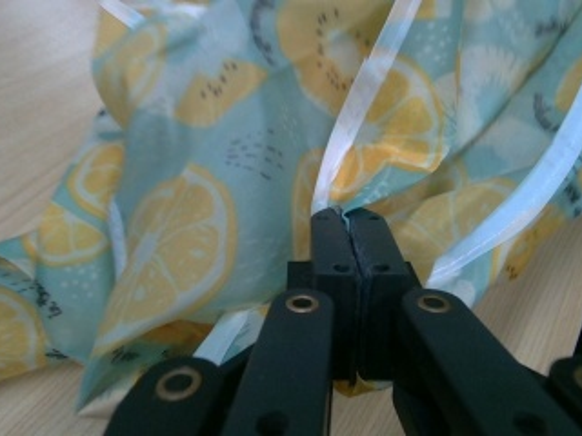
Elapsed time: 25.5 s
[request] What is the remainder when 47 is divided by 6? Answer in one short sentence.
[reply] The remainder is 5.
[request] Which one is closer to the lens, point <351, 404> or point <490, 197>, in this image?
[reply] Point <490, 197>.
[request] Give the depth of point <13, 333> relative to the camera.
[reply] 150 mm.
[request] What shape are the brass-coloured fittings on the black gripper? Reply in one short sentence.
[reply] The brass-coloured fittings are round.
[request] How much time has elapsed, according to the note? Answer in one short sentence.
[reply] The elapsed time is 25.5 s.
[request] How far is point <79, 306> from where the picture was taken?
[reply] 149 mm.
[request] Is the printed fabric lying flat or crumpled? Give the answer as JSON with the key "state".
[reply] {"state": "crumpled"}
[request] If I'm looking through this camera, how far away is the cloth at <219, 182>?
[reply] 125 mm.
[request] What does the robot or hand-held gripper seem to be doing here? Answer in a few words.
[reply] Gripping patterned fabric
